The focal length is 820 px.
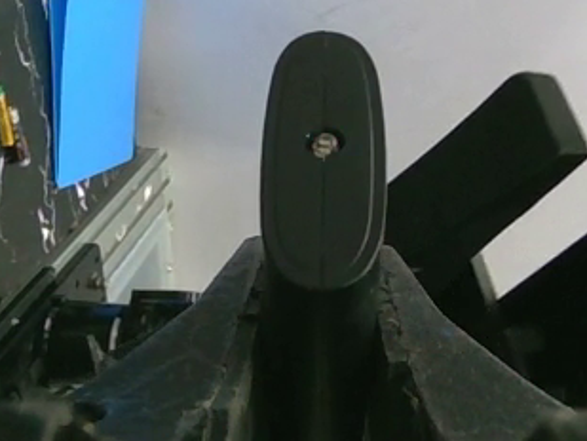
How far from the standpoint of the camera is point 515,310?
19.9 cm

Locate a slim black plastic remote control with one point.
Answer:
(321, 143)

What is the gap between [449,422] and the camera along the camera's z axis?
71 mm

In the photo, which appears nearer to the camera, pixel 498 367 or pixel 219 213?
pixel 498 367

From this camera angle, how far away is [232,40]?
0.804 metres

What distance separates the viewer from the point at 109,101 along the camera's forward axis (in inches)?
28.46

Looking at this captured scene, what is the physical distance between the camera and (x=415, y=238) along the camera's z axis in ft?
0.615

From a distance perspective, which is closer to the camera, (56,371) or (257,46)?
(56,371)

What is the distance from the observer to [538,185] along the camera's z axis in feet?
0.557

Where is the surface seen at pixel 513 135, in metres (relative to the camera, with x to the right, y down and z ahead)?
(0.046, -0.018, 0.169)

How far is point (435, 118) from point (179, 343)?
0.725m

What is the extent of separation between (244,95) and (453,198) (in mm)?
666

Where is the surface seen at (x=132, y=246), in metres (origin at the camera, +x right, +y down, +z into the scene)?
(-0.156, 0.023, 0.817)

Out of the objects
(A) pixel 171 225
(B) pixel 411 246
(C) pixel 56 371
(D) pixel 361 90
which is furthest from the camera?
(A) pixel 171 225

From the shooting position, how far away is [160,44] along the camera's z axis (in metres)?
0.822

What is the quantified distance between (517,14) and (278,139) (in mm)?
695

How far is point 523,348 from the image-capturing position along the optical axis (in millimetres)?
191

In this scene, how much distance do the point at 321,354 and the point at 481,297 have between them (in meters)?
0.108
